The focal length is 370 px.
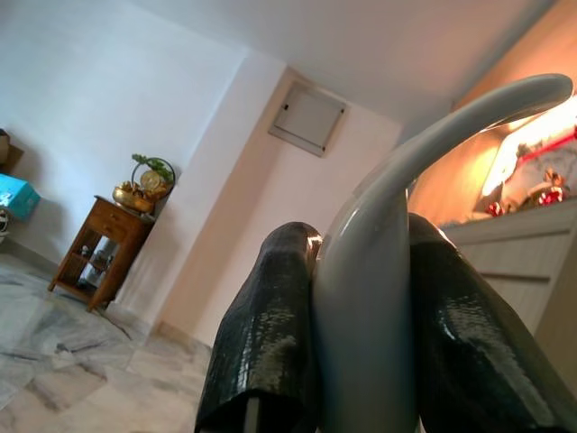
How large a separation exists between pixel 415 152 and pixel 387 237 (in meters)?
0.02

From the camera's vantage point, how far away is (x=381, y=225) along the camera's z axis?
0.222 feet

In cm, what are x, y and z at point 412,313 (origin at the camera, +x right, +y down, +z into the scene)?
(2.3, 1.8, 6.5)

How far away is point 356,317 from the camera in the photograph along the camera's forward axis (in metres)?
0.07

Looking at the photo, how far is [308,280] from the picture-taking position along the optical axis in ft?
0.23

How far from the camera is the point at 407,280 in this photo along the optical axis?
0.219 ft

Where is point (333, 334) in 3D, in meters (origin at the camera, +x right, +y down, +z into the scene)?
(0.008, 0.022, 0.066)

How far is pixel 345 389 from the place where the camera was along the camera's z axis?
0.07 metres

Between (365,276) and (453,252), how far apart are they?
1.9 cm

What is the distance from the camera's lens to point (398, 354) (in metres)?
0.07

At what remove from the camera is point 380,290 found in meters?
0.07

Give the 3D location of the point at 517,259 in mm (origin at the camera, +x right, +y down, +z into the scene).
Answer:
(495, 102, 783)

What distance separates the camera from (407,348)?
0.07 meters

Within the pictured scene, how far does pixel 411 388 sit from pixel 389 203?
0.110ft

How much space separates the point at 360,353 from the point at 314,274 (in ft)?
0.05

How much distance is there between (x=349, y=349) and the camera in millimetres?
65
